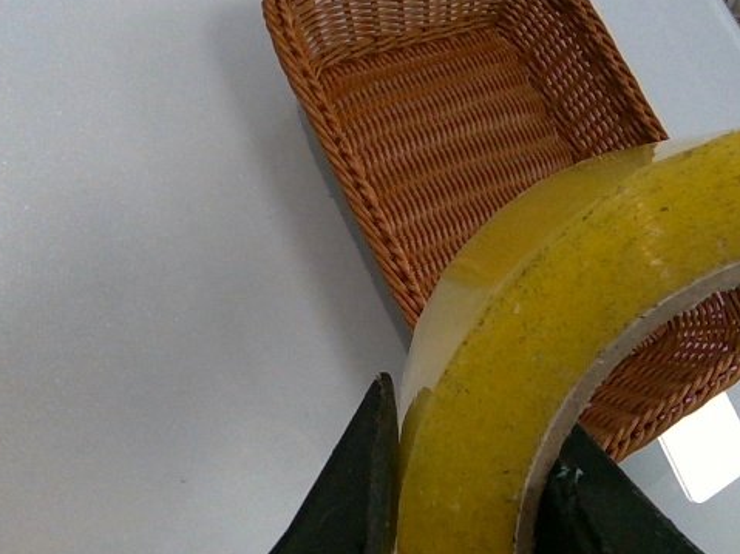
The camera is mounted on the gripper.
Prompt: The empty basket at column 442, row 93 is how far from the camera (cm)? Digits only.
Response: 44.5

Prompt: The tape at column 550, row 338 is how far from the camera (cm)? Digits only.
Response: 7.2

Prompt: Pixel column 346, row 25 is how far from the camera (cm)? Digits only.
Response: 41.6

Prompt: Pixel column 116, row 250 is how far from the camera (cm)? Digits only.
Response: 35.4

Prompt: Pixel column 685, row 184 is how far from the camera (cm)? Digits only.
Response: 6.9

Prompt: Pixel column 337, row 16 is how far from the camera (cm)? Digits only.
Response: 40.9

